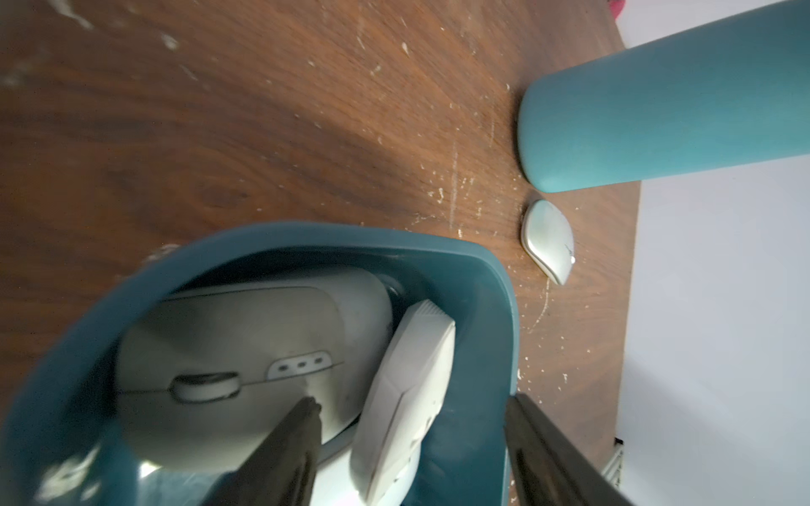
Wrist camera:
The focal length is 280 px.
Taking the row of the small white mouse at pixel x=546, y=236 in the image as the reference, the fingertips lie below it.
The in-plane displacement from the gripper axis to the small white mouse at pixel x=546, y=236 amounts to 0.132 m right and 0.023 m down.
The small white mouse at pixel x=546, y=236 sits 0.228 m from the gripper's fingertips.
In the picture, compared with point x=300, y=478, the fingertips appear higher.
